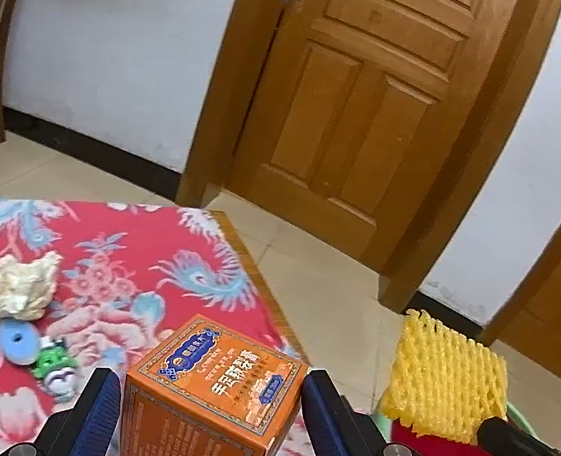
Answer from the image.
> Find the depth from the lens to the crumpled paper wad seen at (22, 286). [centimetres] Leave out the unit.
20.9
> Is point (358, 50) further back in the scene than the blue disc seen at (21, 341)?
Yes
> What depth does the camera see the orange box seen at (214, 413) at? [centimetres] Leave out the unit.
9.6
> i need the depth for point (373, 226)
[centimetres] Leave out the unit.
159.9
